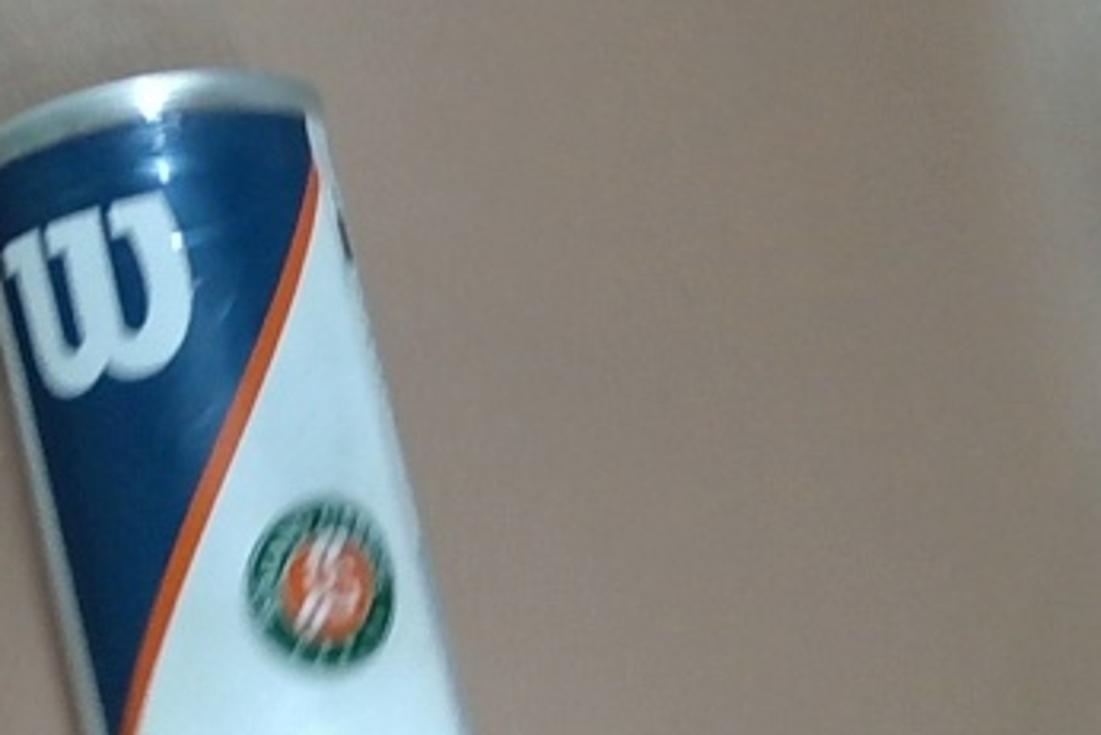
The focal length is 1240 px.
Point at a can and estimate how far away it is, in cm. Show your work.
Position in the image: (259, 628)
Opposite edges: (71, 671), (429, 583)
Apparent size = √((429 - 71)² + (671 - 583)²) = 369 px
Actual size ≈ 6.3 cm
Distance from the camera = focal length · actual size / apparent size = 1240 · 6.3 / 369 = 21.2 cm
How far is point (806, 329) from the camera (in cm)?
31.0
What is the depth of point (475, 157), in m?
0.30
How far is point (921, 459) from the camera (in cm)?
31.3
